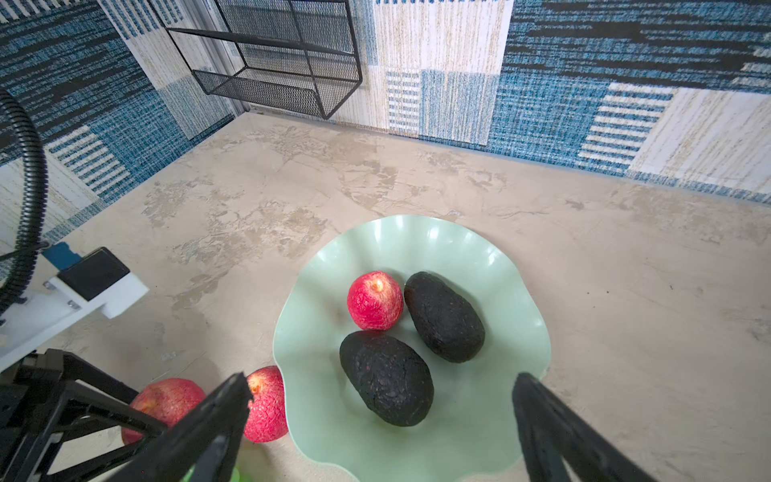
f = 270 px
Toward the bowl at (464, 440), the red apple at (376, 300) must move in the image in this vertical direction: down.
Direction to move the gripper sideways, toward the bowl at (464, 440): right.
